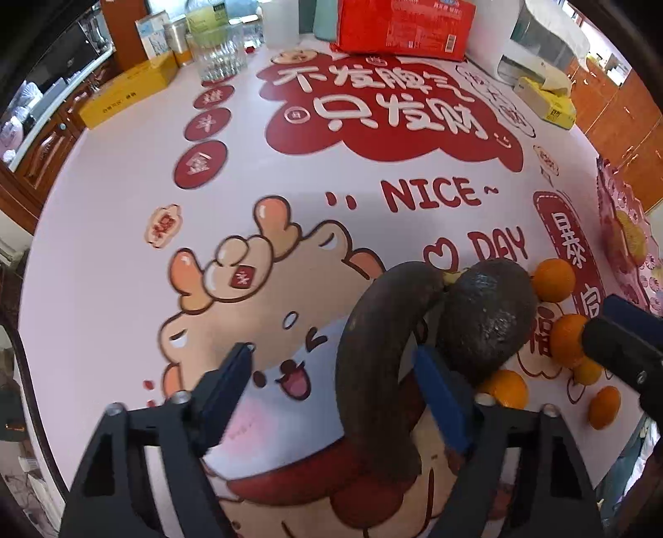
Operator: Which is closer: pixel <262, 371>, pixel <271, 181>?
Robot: Pixel <262, 371>.
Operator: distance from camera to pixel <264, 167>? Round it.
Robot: Roughly 0.19 m from the viewpoint.
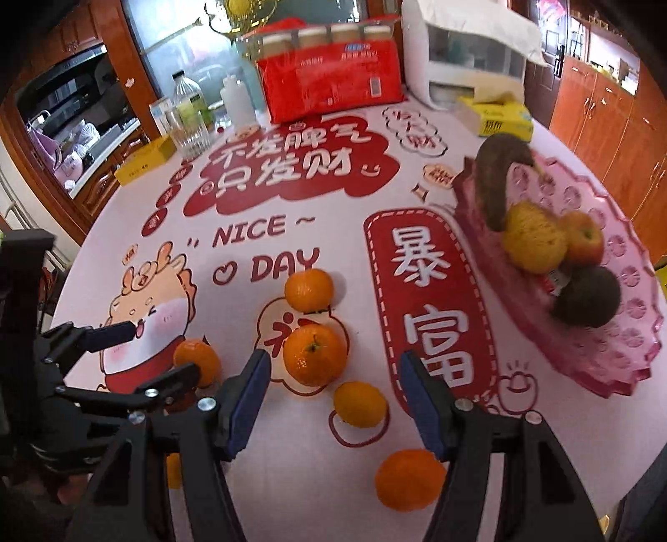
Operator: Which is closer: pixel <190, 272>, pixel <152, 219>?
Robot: Pixel <190, 272>.
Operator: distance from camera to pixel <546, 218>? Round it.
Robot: Roughly 0.15 m from the viewpoint.
